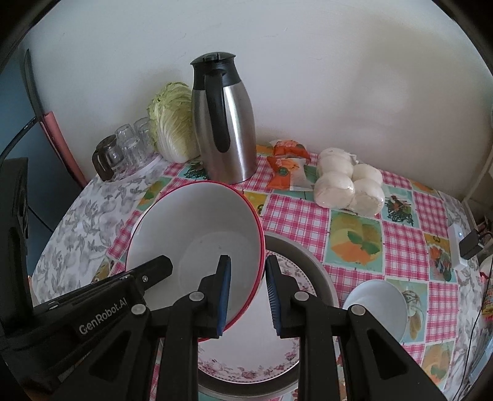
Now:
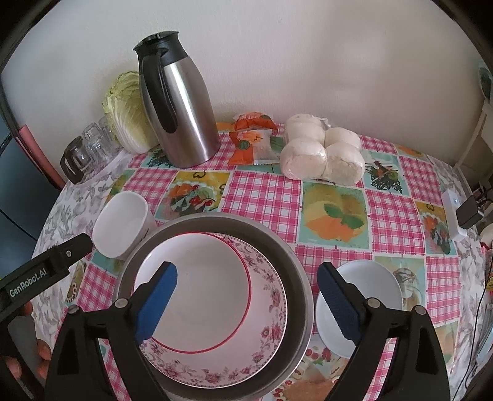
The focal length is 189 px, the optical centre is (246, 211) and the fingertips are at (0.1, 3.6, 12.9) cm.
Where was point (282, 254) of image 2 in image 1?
[315, 270]
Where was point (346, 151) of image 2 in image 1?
[371, 187]
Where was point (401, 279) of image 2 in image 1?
[407, 300]
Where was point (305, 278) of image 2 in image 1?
[334, 291]
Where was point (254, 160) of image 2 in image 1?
[291, 186]
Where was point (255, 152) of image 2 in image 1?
[292, 179]
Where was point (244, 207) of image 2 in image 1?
[279, 228]
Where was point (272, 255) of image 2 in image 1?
[307, 270]
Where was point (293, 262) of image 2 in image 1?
[324, 277]
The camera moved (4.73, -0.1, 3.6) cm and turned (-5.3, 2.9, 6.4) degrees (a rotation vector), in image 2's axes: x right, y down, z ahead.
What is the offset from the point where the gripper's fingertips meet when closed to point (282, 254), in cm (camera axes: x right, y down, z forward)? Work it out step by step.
Match in image 1: (315, 270)
Lens distortion: too large to triangulate
Depth by eye ≈ 19.9 cm
Right of the camera ≈ 3.9 cm
Down from the camera ≈ 4.7 cm
From the fingertips = (right, down, depth) - fingertips = (3.9, 4.7, 19.9) - (0.1, 3.6, 12.9) = (3.8, 1.1, 7.0) cm
If I closed now, would that point be between the fingertips? no
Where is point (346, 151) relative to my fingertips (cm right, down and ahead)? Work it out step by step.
Match in image 1: (371, 187)
Lens distortion: too large to triangulate
Depth by eye ≈ 25.3 cm
Right of the camera ≈ 15.7 cm
Down from the camera ≈ -9.4 cm
From the fingertips = (right, down, depth) - fingertips = (15.7, -9.4, 25.3) - (0.1, 3.6, 12.9) = (15.6, -13.0, 12.4) cm
If I closed now, would that point be between the fingertips? no
